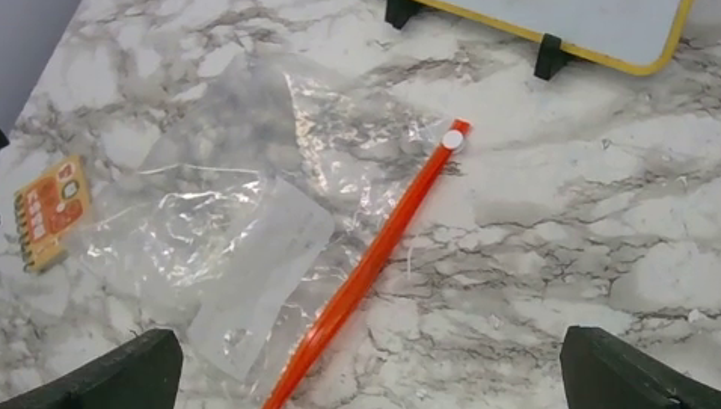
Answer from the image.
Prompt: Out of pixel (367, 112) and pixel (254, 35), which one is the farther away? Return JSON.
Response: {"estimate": "pixel (254, 35)"}

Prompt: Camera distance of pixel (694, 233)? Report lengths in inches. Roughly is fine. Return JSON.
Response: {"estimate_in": 15}

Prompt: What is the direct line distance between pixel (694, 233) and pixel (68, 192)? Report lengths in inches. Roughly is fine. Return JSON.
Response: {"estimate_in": 22}

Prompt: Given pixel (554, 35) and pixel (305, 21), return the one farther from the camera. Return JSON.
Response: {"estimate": "pixel (305, 21)"}

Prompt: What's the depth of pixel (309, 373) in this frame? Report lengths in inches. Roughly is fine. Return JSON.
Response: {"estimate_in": 18}

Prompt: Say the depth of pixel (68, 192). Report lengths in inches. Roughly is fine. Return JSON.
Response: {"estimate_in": 26}

